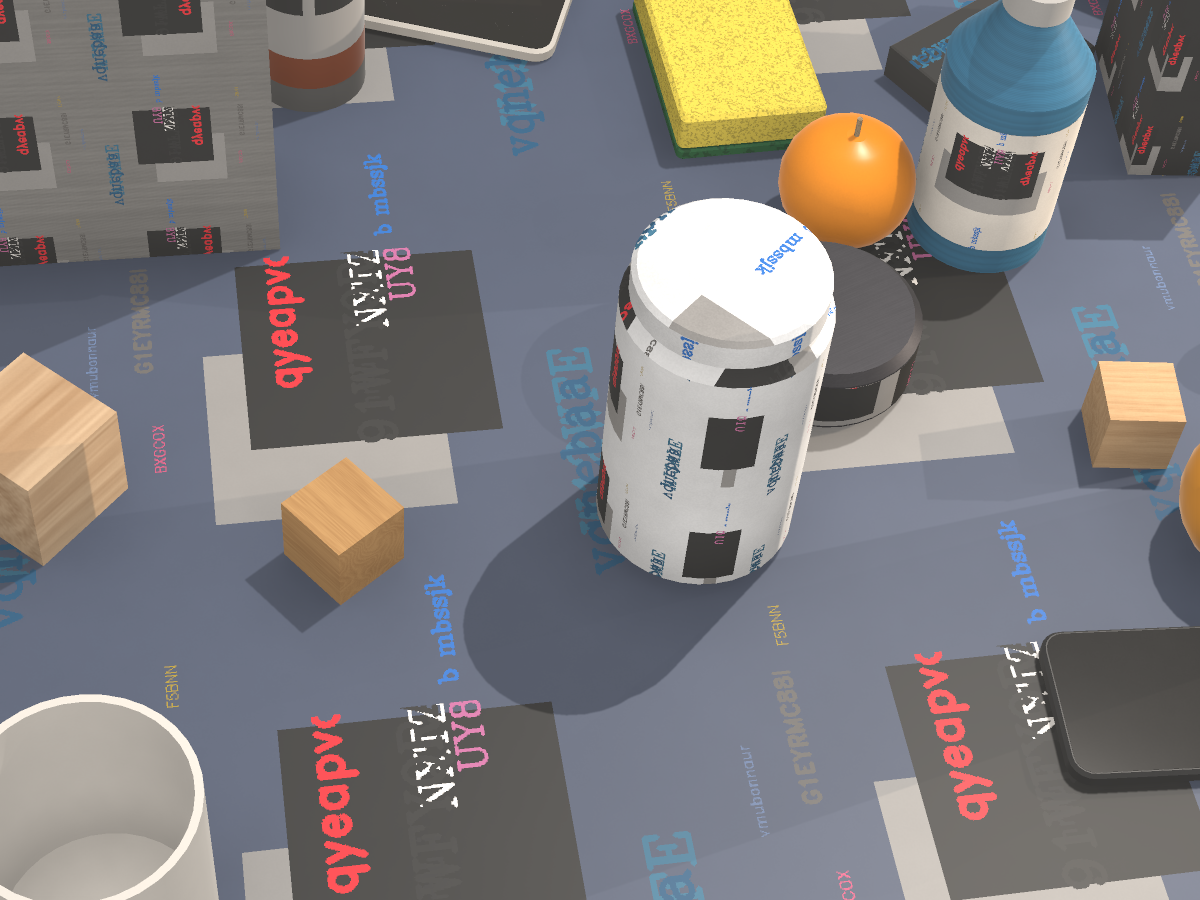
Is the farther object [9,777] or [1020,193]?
[1020,193]

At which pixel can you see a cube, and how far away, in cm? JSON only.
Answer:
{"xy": [53, 459], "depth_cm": 90.7}

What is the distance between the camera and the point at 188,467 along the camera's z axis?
972 millimetres

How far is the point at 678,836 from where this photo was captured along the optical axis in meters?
0.880

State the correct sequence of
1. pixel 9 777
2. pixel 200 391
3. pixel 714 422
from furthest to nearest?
pixel 200 391, pixel 714 422, pixel 9 777

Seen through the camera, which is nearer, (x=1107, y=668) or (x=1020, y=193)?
(x=1107, y=668)

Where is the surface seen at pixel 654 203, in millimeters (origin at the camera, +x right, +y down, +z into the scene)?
(25, -115, 1086)

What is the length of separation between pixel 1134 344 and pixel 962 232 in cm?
9.3

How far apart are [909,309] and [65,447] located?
0.363 meters

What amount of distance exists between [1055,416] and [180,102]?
40.1cm

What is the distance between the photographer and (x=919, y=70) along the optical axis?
1126mm

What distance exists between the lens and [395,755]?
89.3 centimetres

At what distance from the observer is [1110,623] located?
955 millimetres

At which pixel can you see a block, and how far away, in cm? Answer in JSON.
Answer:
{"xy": [1133, 415], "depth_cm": 98.2}

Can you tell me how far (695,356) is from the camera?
842 mm

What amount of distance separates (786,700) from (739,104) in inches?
12.33

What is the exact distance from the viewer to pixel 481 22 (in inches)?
44.98

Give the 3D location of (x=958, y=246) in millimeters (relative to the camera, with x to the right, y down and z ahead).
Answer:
(164, -93, 1063)

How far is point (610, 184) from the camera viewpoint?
1091 millimetres
